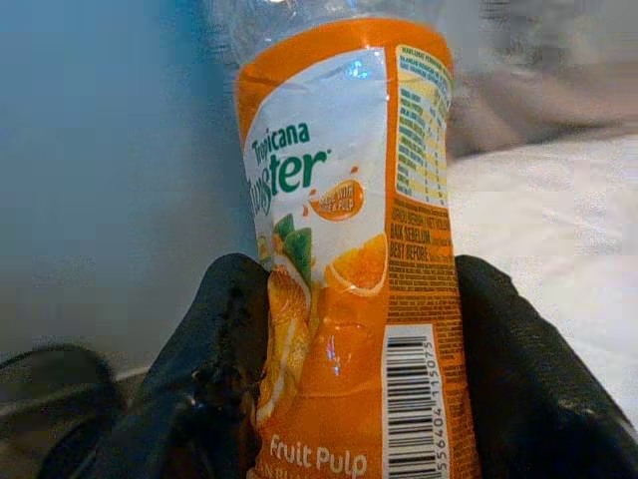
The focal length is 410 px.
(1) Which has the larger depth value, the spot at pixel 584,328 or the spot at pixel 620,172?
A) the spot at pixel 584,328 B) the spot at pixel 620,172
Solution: B) the spot at pixel 620,172
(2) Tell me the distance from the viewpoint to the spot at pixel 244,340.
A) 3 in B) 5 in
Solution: A) 3 in
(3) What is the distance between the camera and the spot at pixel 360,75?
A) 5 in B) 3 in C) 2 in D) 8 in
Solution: B) 3 in
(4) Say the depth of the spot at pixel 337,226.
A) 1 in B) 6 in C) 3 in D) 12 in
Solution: C) 3 in
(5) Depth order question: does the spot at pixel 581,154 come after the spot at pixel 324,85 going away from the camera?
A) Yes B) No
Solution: A) Yes
